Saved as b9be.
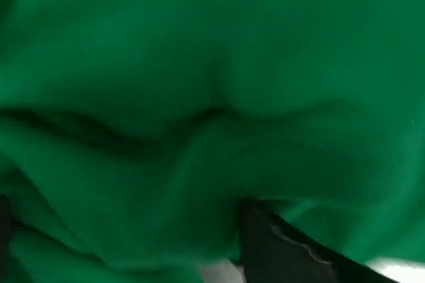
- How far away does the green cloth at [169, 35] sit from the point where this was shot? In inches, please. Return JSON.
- {"value_in": 4.9}
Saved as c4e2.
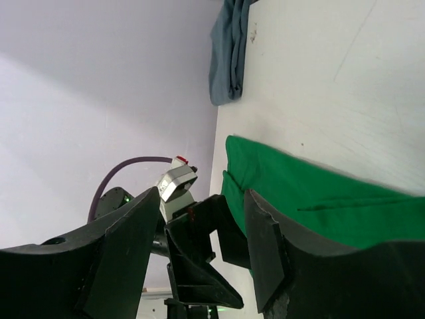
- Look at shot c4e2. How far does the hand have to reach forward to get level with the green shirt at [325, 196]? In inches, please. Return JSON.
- {"value_in": 1.3}
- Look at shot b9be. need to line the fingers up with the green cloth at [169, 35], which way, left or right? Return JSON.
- {"value": "right"}
